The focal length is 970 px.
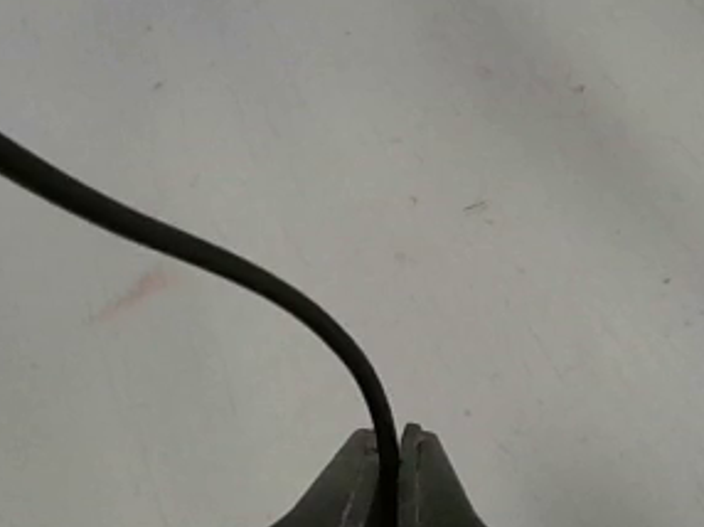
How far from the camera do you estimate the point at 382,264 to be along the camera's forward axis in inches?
10.33

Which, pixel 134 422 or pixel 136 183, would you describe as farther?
pixel 136 183

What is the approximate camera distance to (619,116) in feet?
0.841

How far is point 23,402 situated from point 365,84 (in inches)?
5.54

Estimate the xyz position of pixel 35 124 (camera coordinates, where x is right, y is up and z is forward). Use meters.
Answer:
(-0.115, 0.050, 0.370)

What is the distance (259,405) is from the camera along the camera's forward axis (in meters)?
0.254

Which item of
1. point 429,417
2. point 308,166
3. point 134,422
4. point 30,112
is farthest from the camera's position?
point 30,112

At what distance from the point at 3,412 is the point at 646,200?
0.194m

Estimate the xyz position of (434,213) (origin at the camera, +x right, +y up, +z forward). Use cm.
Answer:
(2.3, 1.3, 26.4)

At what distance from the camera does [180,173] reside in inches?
12.56

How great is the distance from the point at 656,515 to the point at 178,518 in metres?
0.119

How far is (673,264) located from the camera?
0.737 ft

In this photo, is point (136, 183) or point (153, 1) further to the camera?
point (153, 1)

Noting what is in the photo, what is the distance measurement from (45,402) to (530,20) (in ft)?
0.597

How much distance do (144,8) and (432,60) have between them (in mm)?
137

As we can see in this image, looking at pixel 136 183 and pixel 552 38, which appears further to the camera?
pixel 136 183

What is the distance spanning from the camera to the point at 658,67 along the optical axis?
0.854ft

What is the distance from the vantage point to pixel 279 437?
0.805 ft

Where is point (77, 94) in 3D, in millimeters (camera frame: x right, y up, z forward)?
(-100, 61, 368)

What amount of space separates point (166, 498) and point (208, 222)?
8.9 cm

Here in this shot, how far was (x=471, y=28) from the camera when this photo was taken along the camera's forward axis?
0.981 feet

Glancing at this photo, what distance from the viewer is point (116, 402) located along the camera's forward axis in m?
0.276

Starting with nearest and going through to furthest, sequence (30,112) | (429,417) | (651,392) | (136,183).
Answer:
(651,392) < (429,417) < (136,183) < (30,112)
